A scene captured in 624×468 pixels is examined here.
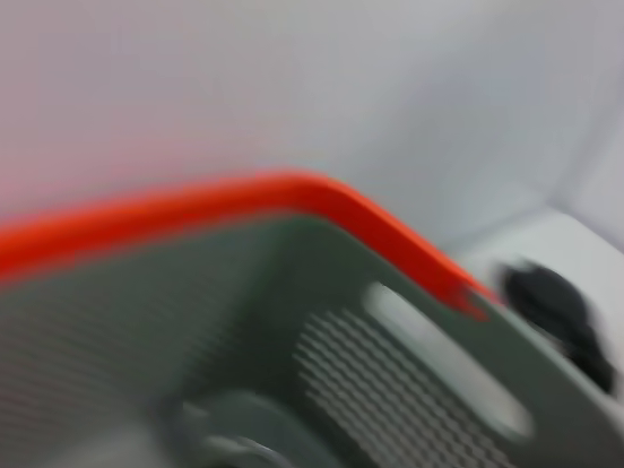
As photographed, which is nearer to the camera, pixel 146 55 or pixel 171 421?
pixel 146 55

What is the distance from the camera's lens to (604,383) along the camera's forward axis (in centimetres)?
50.4

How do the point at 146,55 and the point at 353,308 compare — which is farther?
the point at 353,308

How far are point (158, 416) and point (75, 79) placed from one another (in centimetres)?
24.7

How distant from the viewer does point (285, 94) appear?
0.446m

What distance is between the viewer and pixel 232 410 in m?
0.501

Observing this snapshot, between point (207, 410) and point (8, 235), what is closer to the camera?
point (8, 235)

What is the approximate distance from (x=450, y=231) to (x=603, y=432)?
17.68 inches

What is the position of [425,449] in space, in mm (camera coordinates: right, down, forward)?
(71, 135, 433)

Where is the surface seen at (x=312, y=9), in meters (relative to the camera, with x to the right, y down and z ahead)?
(0.000, -0.135, 0.415)

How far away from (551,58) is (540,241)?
0.248 metres

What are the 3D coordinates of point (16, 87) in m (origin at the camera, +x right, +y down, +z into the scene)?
(-0.133, -0.066, 0.315)

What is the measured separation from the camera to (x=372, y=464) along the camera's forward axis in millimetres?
466

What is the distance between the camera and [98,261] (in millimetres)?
364

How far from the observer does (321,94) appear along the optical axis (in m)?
0.471

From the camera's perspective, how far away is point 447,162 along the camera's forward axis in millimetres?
670

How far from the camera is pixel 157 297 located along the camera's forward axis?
1.367 ft

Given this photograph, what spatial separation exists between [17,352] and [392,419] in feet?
0.748

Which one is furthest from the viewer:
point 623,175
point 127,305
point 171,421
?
point 623,175

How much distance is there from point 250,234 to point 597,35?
1.639ft

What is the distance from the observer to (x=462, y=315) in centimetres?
39.0

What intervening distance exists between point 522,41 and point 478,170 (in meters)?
0.151

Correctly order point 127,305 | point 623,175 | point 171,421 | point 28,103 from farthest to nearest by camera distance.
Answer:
point 623,175 > point 171,421 > point 127,305 > point 28,103
